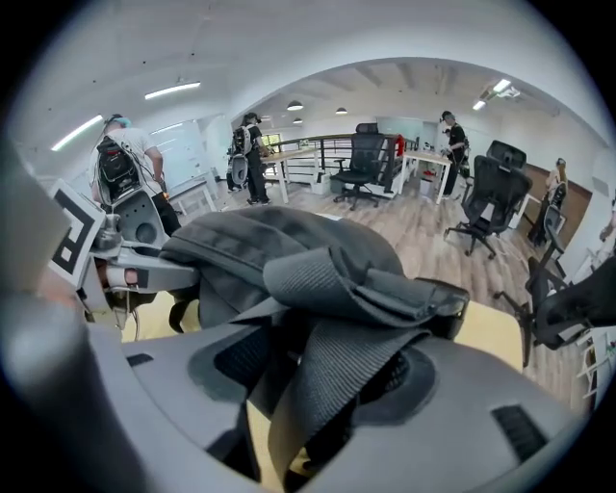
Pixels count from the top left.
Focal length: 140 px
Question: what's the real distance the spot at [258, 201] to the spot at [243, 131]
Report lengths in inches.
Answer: 46.0 in

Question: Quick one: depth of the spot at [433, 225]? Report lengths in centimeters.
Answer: 152.0 cm

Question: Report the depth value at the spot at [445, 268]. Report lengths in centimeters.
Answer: 103.3 cm

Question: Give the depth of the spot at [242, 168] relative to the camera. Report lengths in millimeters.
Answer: 1924 mm

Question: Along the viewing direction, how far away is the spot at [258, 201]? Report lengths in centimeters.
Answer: 242.6 cm

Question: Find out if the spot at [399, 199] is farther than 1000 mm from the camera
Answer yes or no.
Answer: Yes

